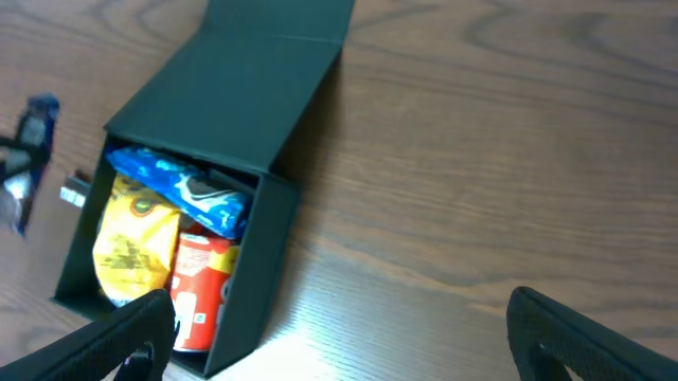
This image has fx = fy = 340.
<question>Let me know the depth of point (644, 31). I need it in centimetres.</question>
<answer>Approx. 29.7 centimetres.</answer>
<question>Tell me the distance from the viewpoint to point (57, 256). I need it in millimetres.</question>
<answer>Approx. 457 millimetres.</answer>
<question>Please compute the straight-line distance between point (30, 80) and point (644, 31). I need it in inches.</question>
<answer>Approx. 30.6 inches.</answer>
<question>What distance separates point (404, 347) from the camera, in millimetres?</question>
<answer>Approx. 316 millimetres.</answer>
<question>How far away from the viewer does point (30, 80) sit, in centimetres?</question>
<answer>Approx. 52.6 centimetres.</answer>
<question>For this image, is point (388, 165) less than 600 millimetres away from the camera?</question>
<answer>Yep.</answer>
